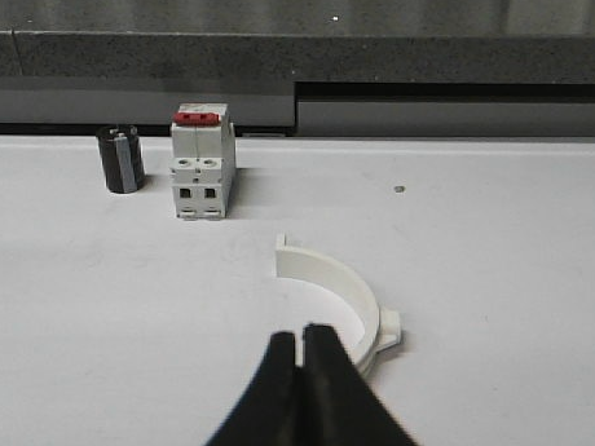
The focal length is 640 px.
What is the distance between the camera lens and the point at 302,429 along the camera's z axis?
0.313 feet

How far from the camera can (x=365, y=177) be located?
510mm

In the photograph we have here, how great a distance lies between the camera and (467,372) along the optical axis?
33.5cm

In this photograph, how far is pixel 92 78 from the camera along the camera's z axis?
55.4 centimetres

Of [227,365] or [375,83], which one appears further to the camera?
[375,83]

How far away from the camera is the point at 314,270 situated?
1.287 ft

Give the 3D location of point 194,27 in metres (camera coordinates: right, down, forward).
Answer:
(-0.085, -0.161, 0.524)

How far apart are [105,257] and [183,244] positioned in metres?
0.05

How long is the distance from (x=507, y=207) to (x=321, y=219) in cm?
13.8

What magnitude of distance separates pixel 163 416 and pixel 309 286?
0.12 metres

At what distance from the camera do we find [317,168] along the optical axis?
523mm

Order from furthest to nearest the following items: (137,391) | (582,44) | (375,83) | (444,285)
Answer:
(375,83) → (582,44) → (444,285) → (137,391)

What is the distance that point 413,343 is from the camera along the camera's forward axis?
354mm

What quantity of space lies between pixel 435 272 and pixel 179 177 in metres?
0.18

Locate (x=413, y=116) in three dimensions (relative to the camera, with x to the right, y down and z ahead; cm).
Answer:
(10.2, -9.4, 56.0)

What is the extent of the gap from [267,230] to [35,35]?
25.5cm

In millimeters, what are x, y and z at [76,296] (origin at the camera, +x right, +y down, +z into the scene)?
(-134, 45, 391)

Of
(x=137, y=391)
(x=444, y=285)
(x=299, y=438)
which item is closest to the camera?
(x=299, y=438)

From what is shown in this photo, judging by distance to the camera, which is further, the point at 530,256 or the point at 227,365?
the point at 530,256

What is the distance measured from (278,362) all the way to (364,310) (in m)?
0.27

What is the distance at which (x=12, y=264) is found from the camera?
418 millimetres

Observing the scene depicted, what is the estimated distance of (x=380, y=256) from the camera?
16.60 inches

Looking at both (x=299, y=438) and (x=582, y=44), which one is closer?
(x=299, y=438)
